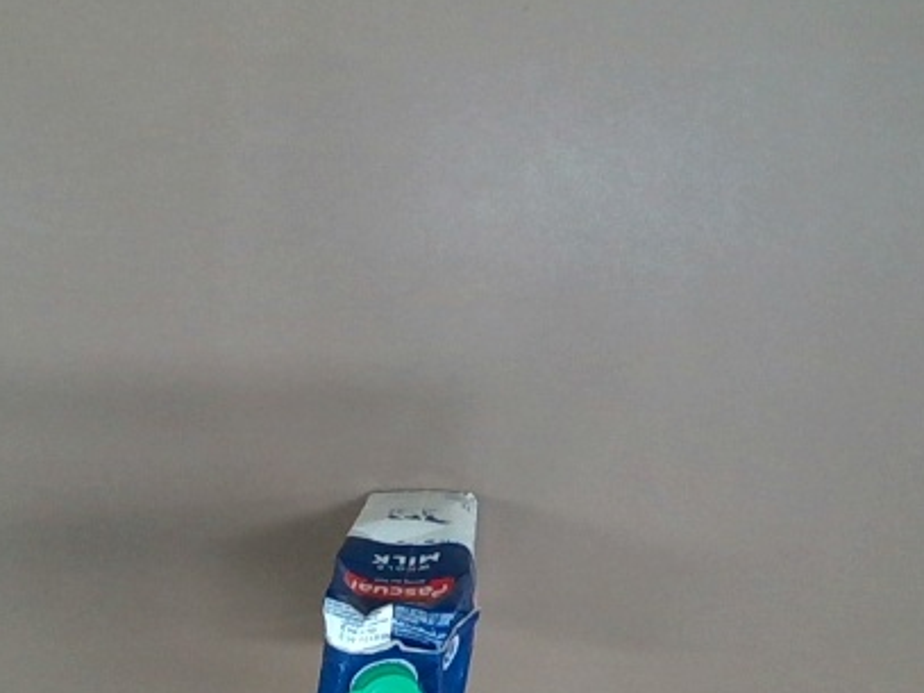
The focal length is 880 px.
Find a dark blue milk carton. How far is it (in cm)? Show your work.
Pixel: (398, 610)
Opposite edges: (326, 602), (477, 613)
Span in the image = √((477 − 326)² + (613 − 602)²) = 151 px
Real span ≈ 7.5 cm
Distance from the camera = focal length × real span / span in the image = 880 × 7.5 / 151 = 43.7 cm
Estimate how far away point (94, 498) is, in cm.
60.3
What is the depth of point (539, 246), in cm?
56.8
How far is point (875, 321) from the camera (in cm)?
57.5
